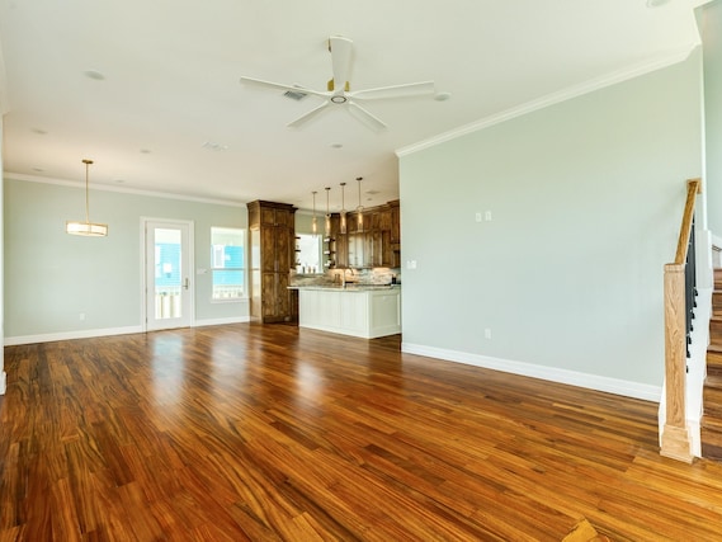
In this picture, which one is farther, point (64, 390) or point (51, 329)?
point (51, 329)

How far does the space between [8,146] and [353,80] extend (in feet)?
16.3

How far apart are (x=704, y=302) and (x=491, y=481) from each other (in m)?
2.36

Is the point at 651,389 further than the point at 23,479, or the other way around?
the point at 651,389

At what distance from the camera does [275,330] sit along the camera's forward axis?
7538 mm

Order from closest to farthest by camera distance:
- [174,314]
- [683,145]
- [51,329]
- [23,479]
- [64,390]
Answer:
[23,479], [683,145], [64,390], [51,329], [174,314]

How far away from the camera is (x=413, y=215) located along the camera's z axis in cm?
509

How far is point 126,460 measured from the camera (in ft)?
7.46

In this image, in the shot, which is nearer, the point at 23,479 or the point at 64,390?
the point at 23,479

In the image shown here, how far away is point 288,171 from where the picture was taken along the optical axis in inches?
246

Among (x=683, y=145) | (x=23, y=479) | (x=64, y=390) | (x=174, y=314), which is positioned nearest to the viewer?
(x=23, y=479)

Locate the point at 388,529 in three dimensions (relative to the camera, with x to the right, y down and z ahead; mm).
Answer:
(126, 1156, 1612)

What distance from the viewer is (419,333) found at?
502 centimetres

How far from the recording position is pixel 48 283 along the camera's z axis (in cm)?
646

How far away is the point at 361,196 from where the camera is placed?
27.4 ft

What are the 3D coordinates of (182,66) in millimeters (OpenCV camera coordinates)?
(-1506, -1722, 3050)

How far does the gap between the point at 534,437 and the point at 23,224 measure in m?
8.21

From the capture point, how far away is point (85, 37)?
2672 millimetres

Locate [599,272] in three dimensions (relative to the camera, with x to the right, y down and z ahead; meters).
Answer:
(2.25, 0.01, 3.40)

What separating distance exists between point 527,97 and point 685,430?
3.13 m

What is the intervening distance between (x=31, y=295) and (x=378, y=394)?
21.7 ft

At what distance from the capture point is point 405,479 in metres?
2.01

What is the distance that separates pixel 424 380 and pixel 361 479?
1.94 meters
